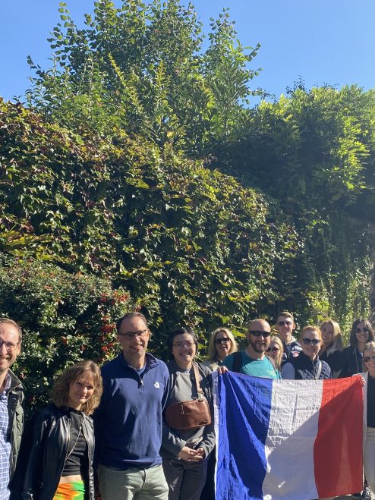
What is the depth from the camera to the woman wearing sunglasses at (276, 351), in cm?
530.1
